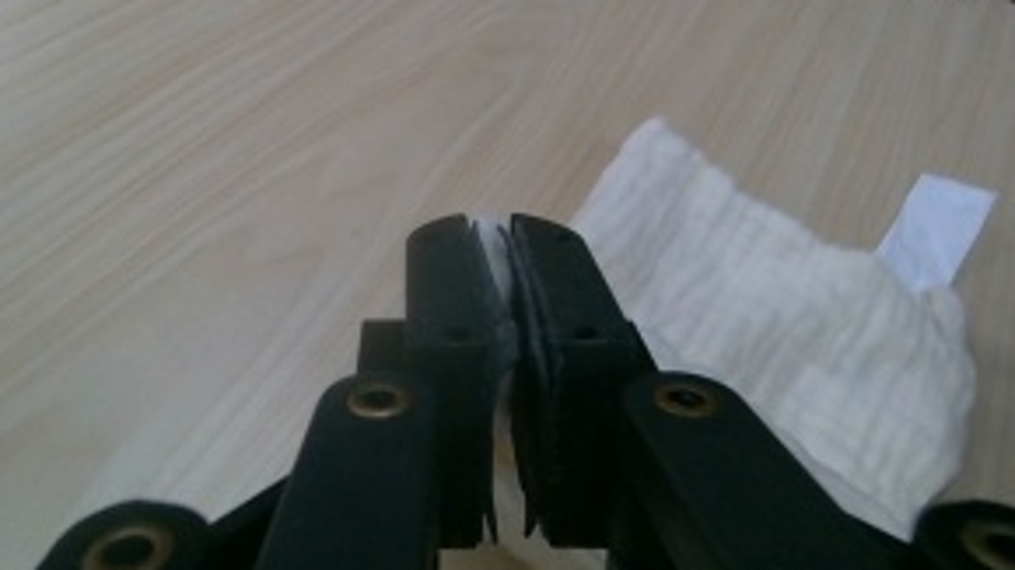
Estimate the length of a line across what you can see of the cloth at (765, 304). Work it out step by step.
Real size ≈ 14.6 cm
Edge pixels: (599, 185), (960, 445)
Size in the image = √((960 - 599)² + (445 - 185)²) = 445 px
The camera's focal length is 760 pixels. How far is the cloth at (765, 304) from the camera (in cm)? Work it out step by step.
Distance from the camera = focal length · real size / size in the image = 760 · 14.6 / 445 = 24.9 cm
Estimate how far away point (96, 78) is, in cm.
25.1
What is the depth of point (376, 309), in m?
0.226
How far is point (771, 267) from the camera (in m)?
0.273
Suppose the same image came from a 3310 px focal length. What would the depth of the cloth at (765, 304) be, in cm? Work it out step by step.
Distance from the camera = focal length · real size / size in the image = 3310 · 14.6 / 445 = 108.6 cm
